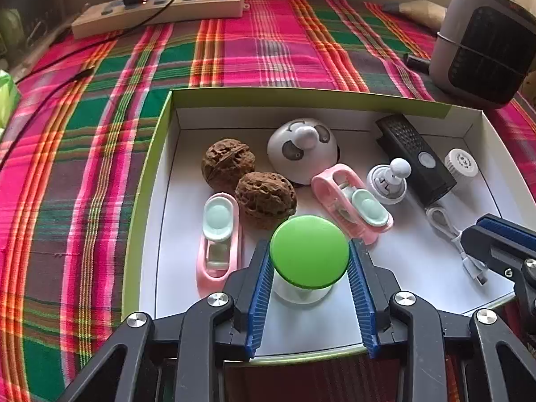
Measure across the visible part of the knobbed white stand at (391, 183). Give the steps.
Physical size: about 2.4 cm
Endpoints: (384, 165), (398, 202)
Apparent size = sqrt((398 - 384)^2 + (202 - 165)^2) = 40 px
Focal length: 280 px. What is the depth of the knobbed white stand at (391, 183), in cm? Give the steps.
Distance from the camera = focal length * physical size / apparent size = 280 * 2.4 / 40 = 16.8 cm
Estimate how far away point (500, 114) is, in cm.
28.0
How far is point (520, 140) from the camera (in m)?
0.26
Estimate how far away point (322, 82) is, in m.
0.23
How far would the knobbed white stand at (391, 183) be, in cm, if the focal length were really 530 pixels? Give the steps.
Distance from the camera = focal length * physical size / apparent size = 530 * 2.4 / 40 = 31.8 cm
